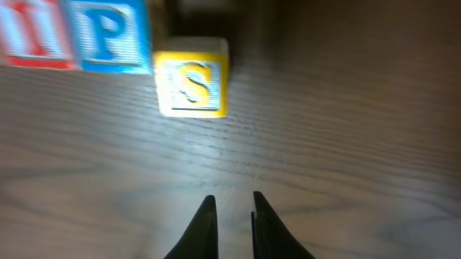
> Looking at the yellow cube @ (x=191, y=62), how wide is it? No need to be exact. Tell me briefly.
Edge to edge, the yellow cube @ (x=191, y=62) spans 0.03 m.
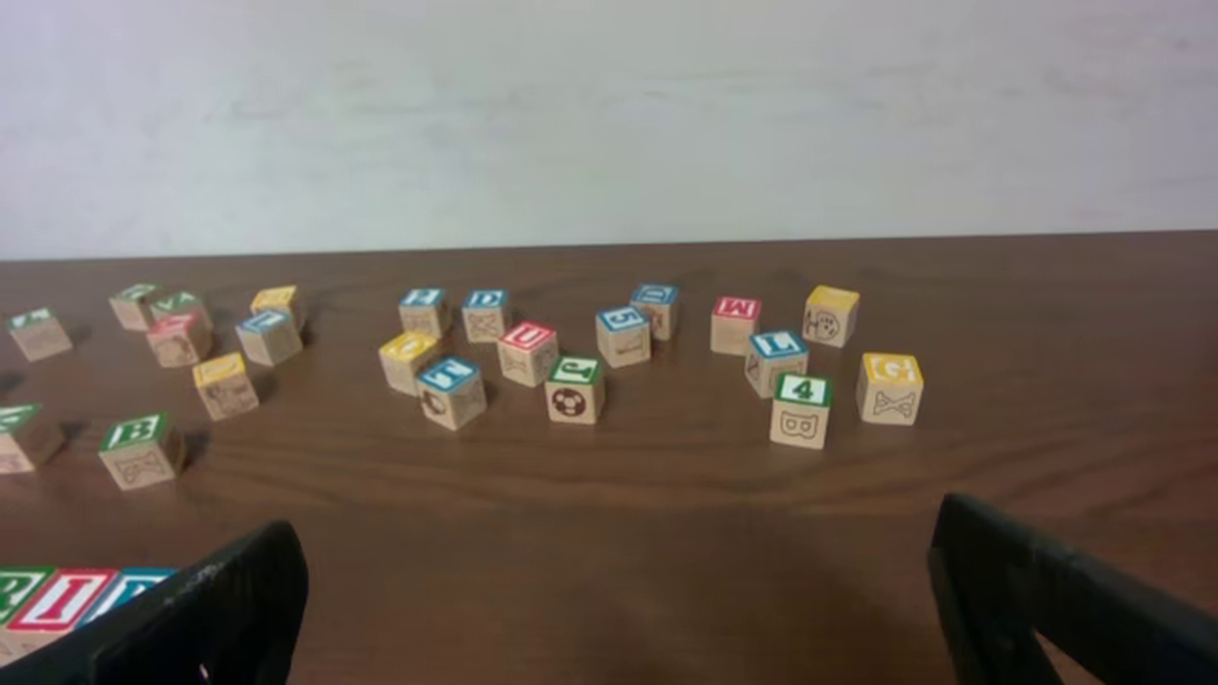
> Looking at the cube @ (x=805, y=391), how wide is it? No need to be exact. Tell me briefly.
Edge to edge, the cube @ (x=805, y=391) spans 0.03 m.
